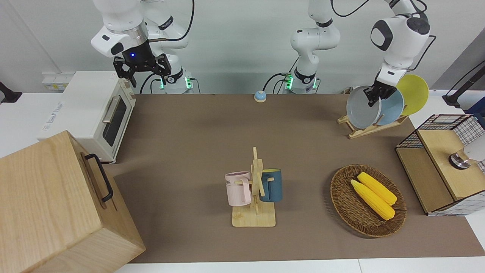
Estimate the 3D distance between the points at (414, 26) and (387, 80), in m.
0.168
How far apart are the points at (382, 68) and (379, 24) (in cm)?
14.8
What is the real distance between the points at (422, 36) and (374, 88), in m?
0.232
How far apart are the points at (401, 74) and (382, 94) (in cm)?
13.9
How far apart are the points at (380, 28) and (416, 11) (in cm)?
14.4
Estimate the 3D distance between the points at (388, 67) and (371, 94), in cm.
16.5
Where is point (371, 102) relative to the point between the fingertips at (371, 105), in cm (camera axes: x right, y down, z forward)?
-1.6, -0.9, -2.8
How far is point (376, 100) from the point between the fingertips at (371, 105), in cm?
3.8
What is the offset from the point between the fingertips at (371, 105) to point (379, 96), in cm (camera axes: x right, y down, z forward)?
0.4, -3.0, -5.4
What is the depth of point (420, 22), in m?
0.702
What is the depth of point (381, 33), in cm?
77.5
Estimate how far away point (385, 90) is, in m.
0.900
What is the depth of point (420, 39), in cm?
69.9
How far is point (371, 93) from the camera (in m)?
0.947
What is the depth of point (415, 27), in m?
0.693
